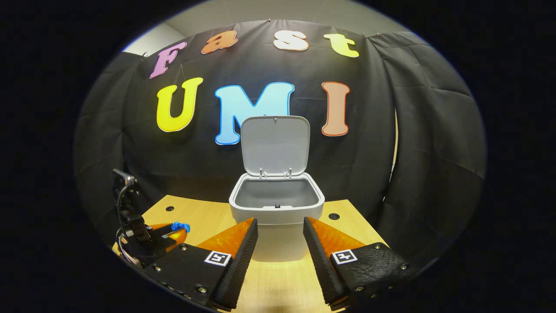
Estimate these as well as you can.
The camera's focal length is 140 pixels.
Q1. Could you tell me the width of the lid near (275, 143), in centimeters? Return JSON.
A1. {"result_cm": 18.4}

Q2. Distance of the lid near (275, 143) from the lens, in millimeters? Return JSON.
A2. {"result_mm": 374}

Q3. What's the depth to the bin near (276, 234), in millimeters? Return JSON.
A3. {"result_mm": 255}

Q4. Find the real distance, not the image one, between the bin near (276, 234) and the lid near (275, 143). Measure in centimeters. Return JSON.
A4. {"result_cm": 26.0}

